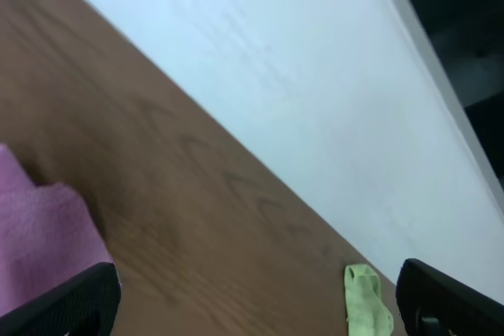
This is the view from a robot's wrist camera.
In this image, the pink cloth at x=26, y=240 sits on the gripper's left.
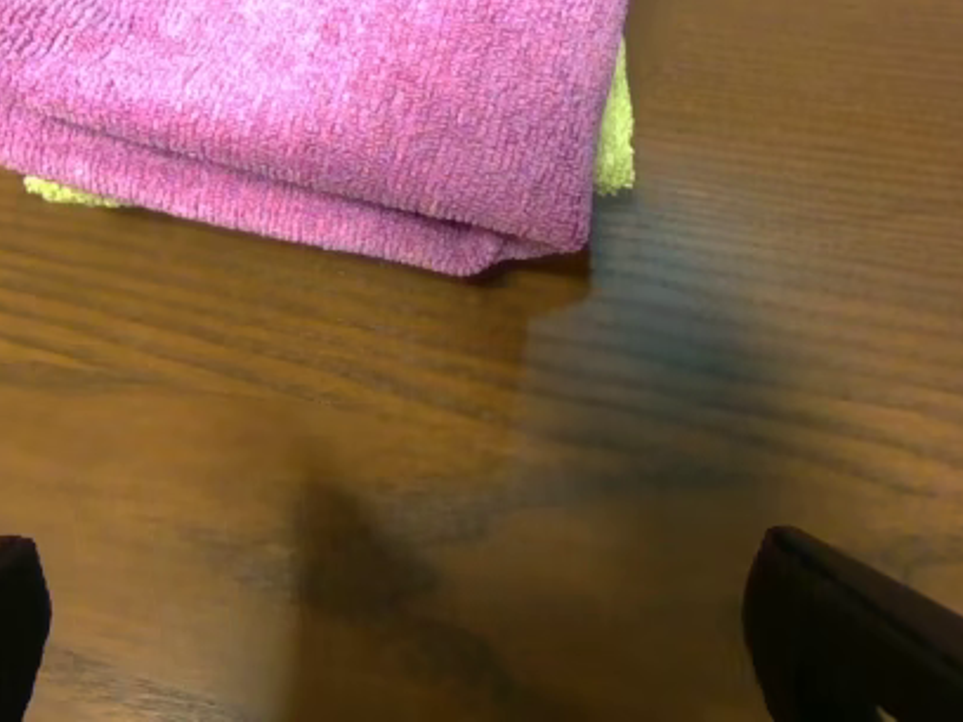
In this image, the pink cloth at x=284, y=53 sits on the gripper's left.
